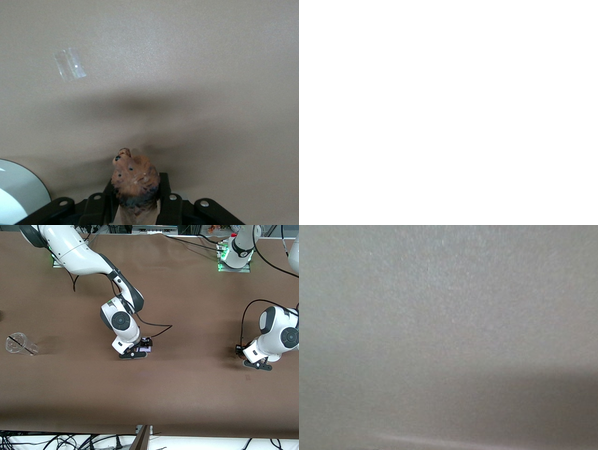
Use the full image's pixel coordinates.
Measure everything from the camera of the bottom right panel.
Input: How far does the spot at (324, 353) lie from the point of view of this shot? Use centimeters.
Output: 18.6 centimeters
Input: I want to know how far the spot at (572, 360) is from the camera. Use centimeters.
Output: 15.8 centimeters
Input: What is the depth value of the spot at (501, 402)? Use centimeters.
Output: 16.6 centimeters
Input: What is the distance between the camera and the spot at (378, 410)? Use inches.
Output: 7.1 inches
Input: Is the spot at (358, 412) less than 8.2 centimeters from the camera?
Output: no
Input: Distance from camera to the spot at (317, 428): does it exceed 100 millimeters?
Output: yes
